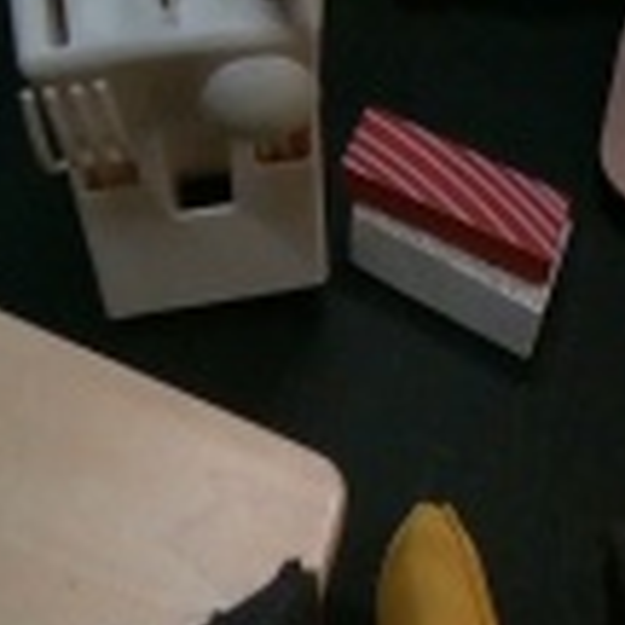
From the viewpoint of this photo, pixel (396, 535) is 262 mm away.
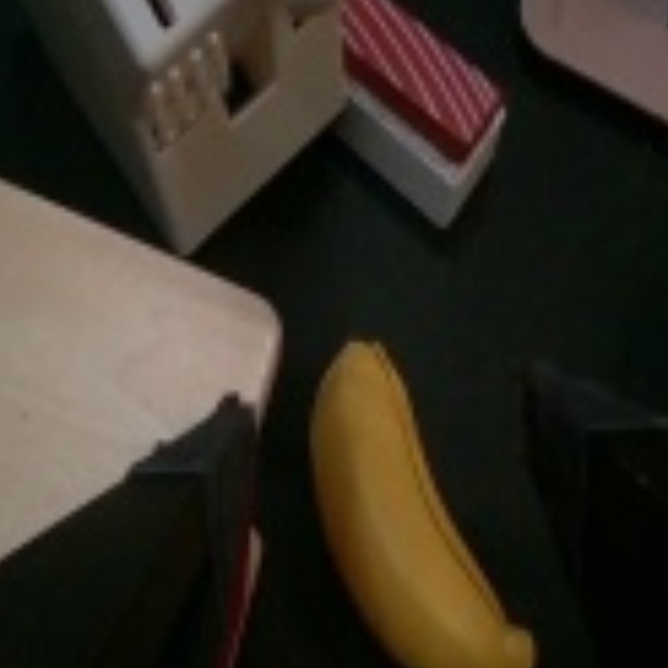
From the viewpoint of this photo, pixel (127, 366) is 156 mm away.
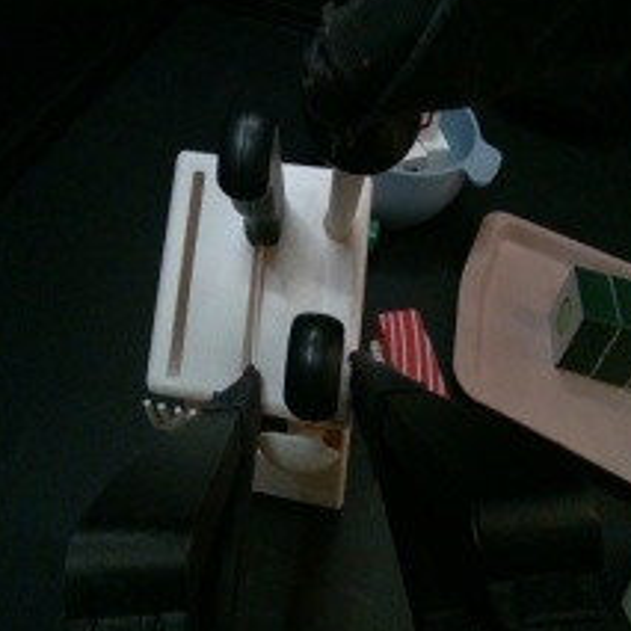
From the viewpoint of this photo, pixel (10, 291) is 298 mm away.
